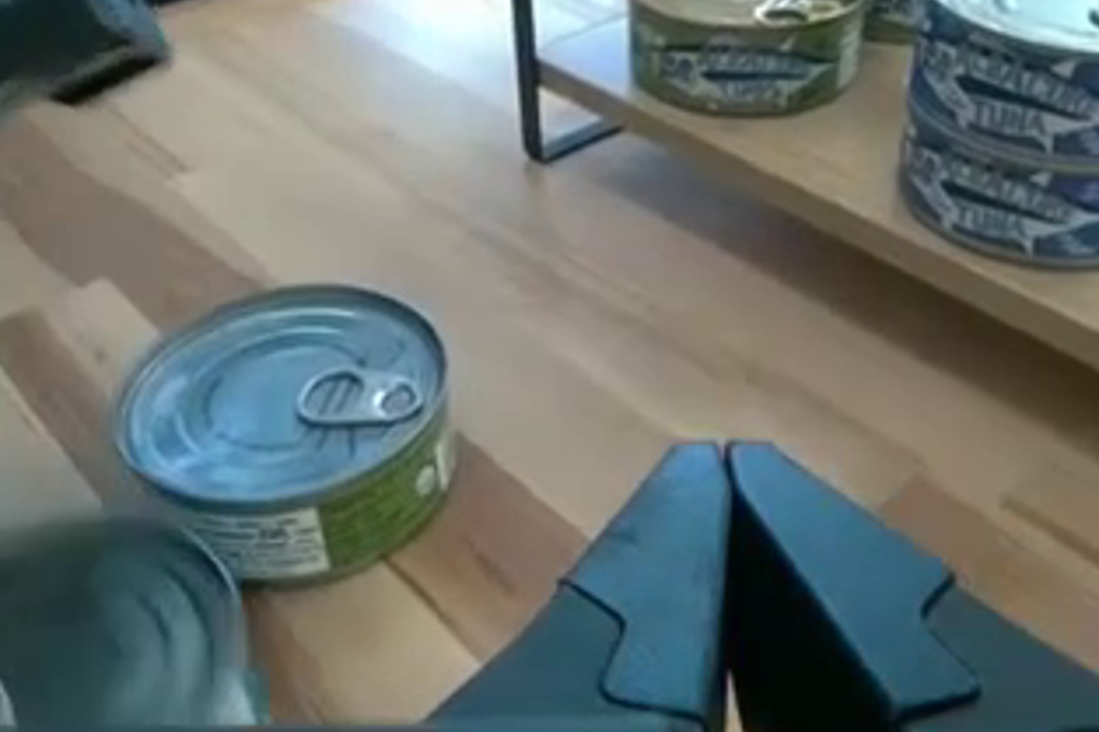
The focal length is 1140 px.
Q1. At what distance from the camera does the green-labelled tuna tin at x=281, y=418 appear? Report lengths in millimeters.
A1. 289 millimeters.

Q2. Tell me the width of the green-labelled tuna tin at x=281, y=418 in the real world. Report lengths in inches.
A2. 3.1 inches.

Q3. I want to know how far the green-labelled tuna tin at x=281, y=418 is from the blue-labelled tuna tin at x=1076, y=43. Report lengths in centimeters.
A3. 22.1 centimeters.

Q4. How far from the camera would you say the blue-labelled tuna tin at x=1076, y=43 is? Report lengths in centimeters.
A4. 28.4 centimeters.

